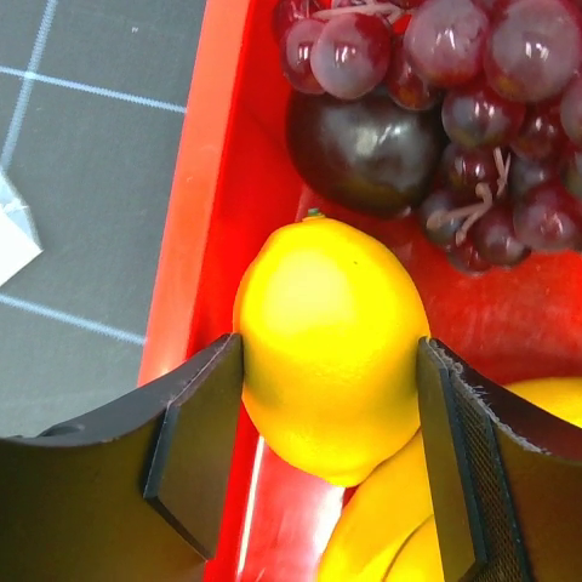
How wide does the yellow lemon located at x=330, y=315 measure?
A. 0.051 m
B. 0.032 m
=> A.
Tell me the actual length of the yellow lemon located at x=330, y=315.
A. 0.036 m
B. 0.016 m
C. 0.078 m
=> C.
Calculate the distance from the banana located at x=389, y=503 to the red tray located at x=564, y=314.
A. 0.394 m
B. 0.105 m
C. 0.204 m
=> B.
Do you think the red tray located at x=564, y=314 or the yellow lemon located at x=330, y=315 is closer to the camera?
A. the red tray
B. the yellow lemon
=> B.
